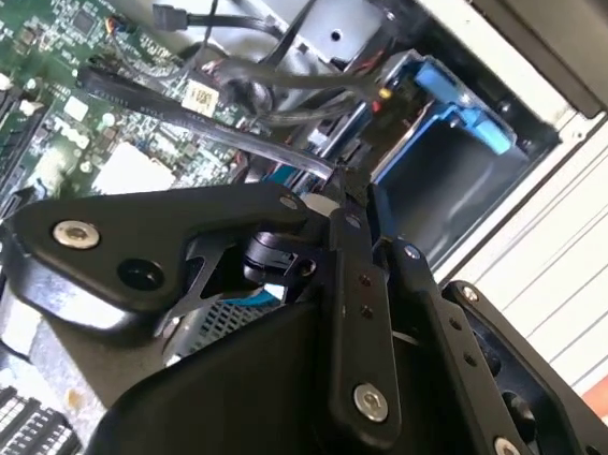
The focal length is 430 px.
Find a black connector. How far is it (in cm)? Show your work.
Pixel: (170, 18)
Endpoints: (154, 18), (188, 18)
Size in the image = 188 − 154 = 34 px
Actual size ≈ 1.9 cm
Depth = focal length × actual size / size in the image = 430 × 1.9 / 34 = 24.0 cm
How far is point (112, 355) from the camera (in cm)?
6.5
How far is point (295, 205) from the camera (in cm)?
11.1
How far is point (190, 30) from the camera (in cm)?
29.0
